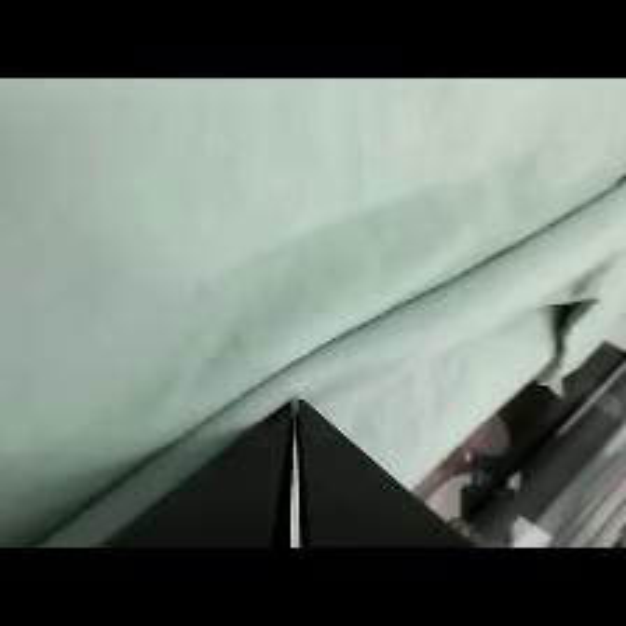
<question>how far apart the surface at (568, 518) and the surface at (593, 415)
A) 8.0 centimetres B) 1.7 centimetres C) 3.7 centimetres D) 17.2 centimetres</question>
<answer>A) 8.0 centimetres</answer>
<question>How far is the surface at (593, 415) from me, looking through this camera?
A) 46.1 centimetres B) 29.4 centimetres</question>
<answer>A) 46.1 centimetres</answer>
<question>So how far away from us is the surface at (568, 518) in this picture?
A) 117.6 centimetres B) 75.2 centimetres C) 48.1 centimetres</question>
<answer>C) 48.1 centimetres</answer>
